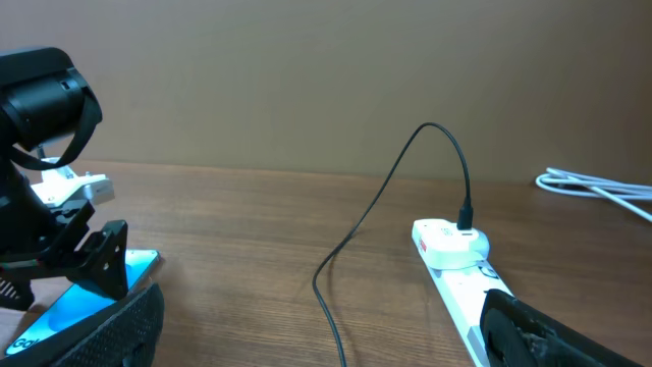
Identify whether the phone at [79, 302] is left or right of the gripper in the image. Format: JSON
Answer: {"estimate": "left"}
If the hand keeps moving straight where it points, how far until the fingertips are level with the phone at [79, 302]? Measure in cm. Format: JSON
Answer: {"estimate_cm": 17.7}
